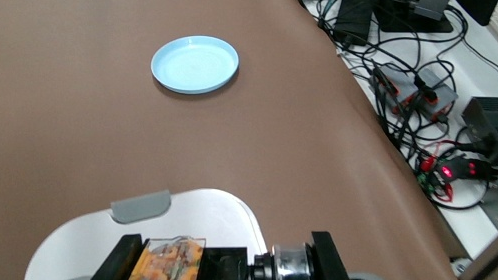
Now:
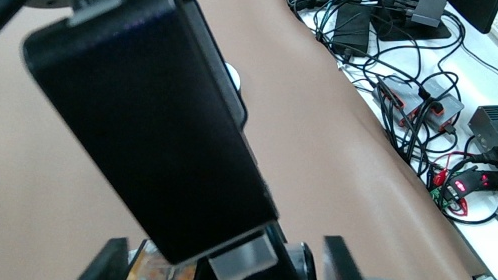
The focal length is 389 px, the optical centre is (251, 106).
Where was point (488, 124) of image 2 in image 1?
[480, 114]
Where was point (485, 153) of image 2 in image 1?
[475, 142]
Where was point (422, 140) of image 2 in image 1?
[413, 127]
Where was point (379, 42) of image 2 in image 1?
[380, 32]
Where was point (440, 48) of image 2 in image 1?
[441, 42]
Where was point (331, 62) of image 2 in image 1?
[330, 48]
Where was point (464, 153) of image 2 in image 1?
[454, 142]
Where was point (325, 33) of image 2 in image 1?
[327, 20]
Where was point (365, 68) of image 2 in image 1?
[364, 56]
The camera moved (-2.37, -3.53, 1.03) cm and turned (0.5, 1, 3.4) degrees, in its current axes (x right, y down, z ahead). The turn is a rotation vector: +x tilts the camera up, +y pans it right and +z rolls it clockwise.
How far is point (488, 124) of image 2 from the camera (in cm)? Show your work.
Match in image 1: (480, 114)
Lens distortion: small
Corrected for the turn = (480, 114) rotated by (-0.5, -1, -3.4) degrees = (471, 104)
Shift in y = 104 - 124 = -20 px
Pixels from centre = 104 - 106 = -2 px
Depth = (focal length * move down - pixels from centre * move ahead) / shift = (389 * (-3.53) - (-2) * 1.03) / (-20) = (-1373.17 - (-2.06)) / (-20) = -1371.11 / (-20) = 68.6 cm
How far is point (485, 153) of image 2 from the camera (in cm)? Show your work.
Match in image 1: (475, 142)
Lens distortion: small
Corrected for the turn = (475, 142) rotated by (-0.5, -1, -3.4) degrees = (468, 132)
Shift in y = 132 - 153 = -21 px
Pixels from centre = 132 - 106 = 26 px
Depth = (focal length * move down - pixels from centre * move ahead) / shift = (389 * (-3.53) - 26 * 1.03) / (-21) = (-1373.17 - 26.78) / (-21) = -1399.95 / (-21) = 66.7 cm
